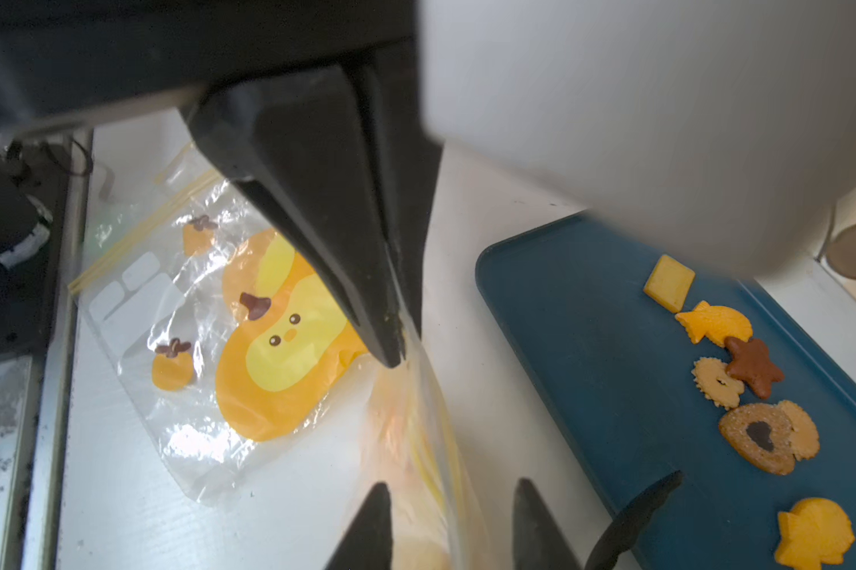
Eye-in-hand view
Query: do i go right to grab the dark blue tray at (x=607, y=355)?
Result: Yes.
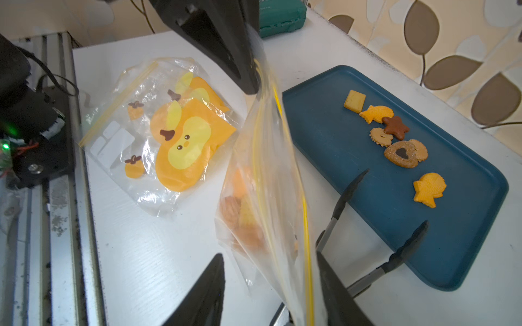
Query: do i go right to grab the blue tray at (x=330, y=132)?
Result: Yes.
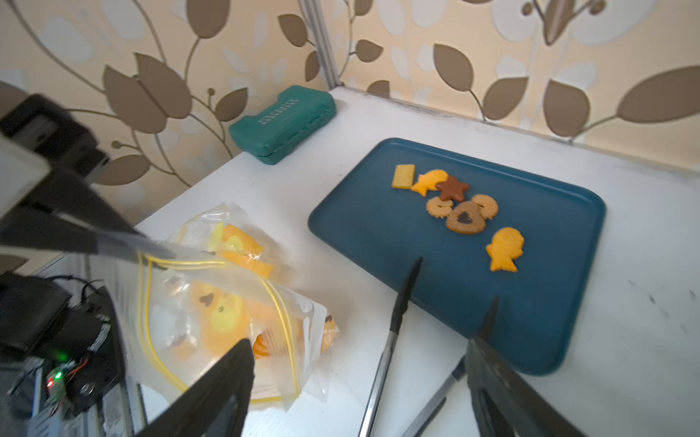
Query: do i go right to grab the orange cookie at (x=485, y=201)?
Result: Yes.
